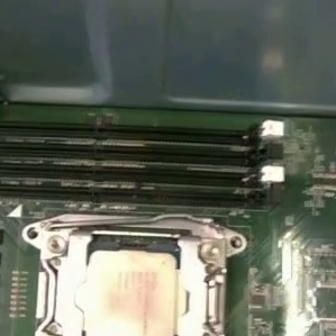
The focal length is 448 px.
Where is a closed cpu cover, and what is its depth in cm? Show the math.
Pixel: (200, 296)
Edges: (37, 299), (223, 302)
Size in the image = √((223 - 37)² + (302 - 299)²) = 186 px
Physical size ≈ 8.3 cm
Depth = focal length × physical size / size in the image = 448 × 8.3 / 186 = 20.0 cm
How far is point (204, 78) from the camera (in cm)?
18.7
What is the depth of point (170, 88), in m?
0.20
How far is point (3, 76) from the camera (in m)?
0.20
